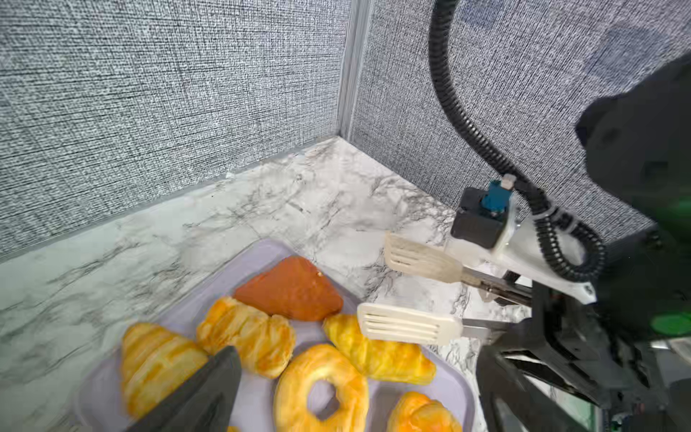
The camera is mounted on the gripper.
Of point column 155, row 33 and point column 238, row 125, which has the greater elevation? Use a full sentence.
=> Of point column 155, row 33 and point column 238, row 125, point column 155, row 33 is higher.
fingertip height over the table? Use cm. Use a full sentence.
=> The fingertips are 24.1 cm off the table.
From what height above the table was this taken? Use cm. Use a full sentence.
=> The lens's height over the table is 34.1 cm.
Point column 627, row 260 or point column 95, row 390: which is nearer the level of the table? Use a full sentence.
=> Of point column 627, row 260 and point column 95, row 390, point column 95, row 390 is lower.
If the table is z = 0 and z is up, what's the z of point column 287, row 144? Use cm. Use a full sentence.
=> Measured up from the table, point column 287, row 144 is at 0.0 cm.
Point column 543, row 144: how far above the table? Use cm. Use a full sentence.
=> Point column 543, row 144 is 18.4 cm above the table.
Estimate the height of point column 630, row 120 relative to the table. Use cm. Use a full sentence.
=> Relative to the table, the height of point column 630, row 120 is 32.2 cm.
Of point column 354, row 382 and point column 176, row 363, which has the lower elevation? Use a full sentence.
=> The one that's lower is point column 354, row 382.
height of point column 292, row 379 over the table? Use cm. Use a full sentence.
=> Relative to the table, the height of point column 292, row 379 is 2.8 cm.
